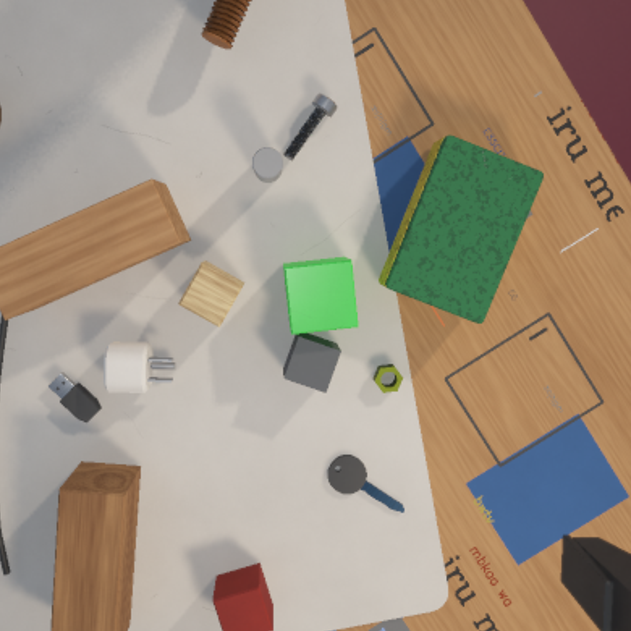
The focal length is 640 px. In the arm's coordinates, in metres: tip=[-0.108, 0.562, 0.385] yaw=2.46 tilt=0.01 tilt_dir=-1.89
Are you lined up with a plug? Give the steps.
Plug: pixel (133, 368)
Going straight down, the gripper lands at: (272, 320)
Offset right in the picture ≈ -0.083 m
Offset up in the picture ≈ -0.025 m
Picture right, in the arm's axes = (cos(yaw), sin(yaw)) = (cos(2.46), sin(2.46)) = (-0.777, 0.630)
Picture up, in the arm's axes = (-sin(yaw), cos(yaw)) = (-0.630, -0.777)
Move = offset right * picture right + offset up * picture up = -0.083 * (-0.777, 0.630) + (-0.025) * (-0.630, -0.777) = (0.080, -0.033) m
New position = tip + move = (-0.108, 0.562) + (0.080, -0.033) = (-0.028, 0.529) m
Length of the move = sqrt(0.080^2 + (-0.033)^2) = 0.087 m
Lined up (within 0.02 m)? 0.087 >= 0.02, so no
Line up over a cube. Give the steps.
Cube: pixel (321, 295)
Going straight down, the gripper lands at: (272, 320)
Offset right in the picture ≈ 0.028 m
Offset up in the picture ≈ 0.020 m
Picture right, in the arm's axes = (cos(yaw), sin(yaw)) = (cos(2.46), sin(2.46)) = (-0.777, 0.630)
Picture up, in the arm's axes = (-sin(yaw), cos(yaw)) = (-0.630, -0.777)
Move = offset right * picture right + offset up * picture up = 0.028 * (-0.777, 0.630) + 0.020 * (-0.630, -0.777) = (-0.034, 0.002) m
New position = tip + move = (-0.108, 0.562) + (-0.034, 0.002) = (-0.142, 0.564) m
Length of the move = sqrt((-0.034)^2 + 0.002^2) = 0.034 m
Lined up before the move (within 0.02 m)? 0.034 >= 0.02, so no
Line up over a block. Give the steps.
Block: pixel (311, 361)
Going straight down, the gripper lands at: (272, 320)
Offset right in the picture ≈ 0.024 m
Offset up in the picture ≈ -0.020 m
Picture right, in the arm's axes = (cos(yaw), sin(yaw)) = (cos(2.46), sin(2.46)) = (-0.777, 0.630)
Picture up, in the arm's axes = (-sin(yaw), cos(yaw)) = (-0.630, -0.777)
Move = offset right * picture right + offset up * picture up = 0.024 * (-0.777, 0.630) + (-0.020) * (-0.630, -0.777) = (-0.006, 0.031) m
New position = tip + move = (-0.108, 0.562) + (-0.006, 0.031) = (-0.114, 0.593) m
Length of the move = sqrt((-0.006)^2 + 0.031^2) = 0.032 m
Lined up before the move (within 0.02 m)? 0.032 >= 0.02, so no
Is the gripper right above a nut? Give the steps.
Nut: pixel (390, 385)
Going straight down, the gripper lands at: (272, 320)
Offset right in the picture ≈ 0.076 m
Offset up in the picture ≈ -0.041 m
Picture right, in the arm's axes = (cos(yaw), sin(yaw)) = (cos(2.46), sin(2.46)) = (-0.777, 0.630)
Picture up, in the arm's axes = (-sin(yaw), cos(yaw)) = (-0.630, -0.777)
Move = offset right * picture right + offset up * picture up = 0.076 * (-0.777, 0.630) + (-0.041) * (-0.630, -0.777) = (-0.033, 0.080) m
New position = tip + move = (-0.108, 0.562) + (-0.033, 0.080) = (-0.141, 0.642) m
Length of the move = sqrt((-0.033)^2 + 0.080^2) = 0.087 m
Lined up (within 0.02 m)? 0.087 >= 0.02, so no
